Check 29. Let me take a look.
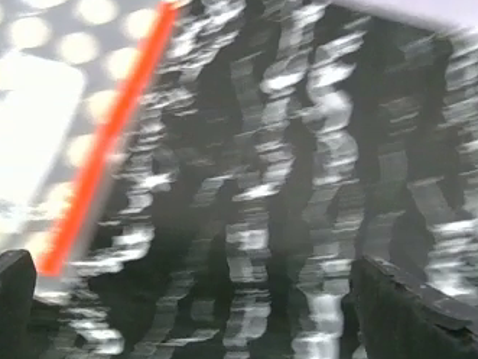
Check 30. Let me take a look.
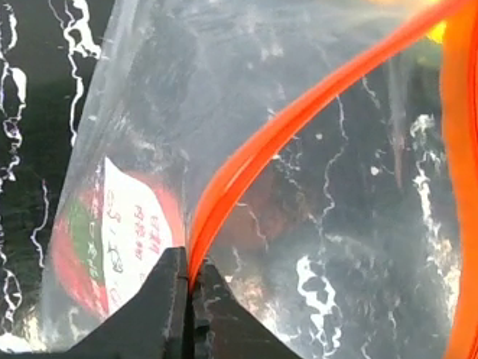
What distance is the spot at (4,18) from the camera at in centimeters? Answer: I'd estimate 41 cm.
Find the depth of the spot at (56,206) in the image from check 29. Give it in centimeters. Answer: I'd say 41 cm.
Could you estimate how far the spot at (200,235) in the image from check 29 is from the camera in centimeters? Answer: Depth: 42 cm.
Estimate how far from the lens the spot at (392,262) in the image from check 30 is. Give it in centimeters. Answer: 42 cm, roughly.
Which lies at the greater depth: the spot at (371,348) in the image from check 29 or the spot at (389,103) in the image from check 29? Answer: Looks like the spot at (389,103) in the image from check 29.
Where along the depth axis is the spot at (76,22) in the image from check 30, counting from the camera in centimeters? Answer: The camera is 42 cm from the spot at (76,22) in the image from check 30.
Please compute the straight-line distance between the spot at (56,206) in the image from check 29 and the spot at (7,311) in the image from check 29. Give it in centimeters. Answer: That's roughly 29 cm.
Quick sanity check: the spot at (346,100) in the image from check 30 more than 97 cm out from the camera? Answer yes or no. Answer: no
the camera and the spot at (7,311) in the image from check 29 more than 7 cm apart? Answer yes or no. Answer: yes
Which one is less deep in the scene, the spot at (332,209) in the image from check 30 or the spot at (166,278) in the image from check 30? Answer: That would be the spot at (166,278) in the image from check 30.
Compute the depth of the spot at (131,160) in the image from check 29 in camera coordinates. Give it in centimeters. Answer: About 43 cm from the camera.
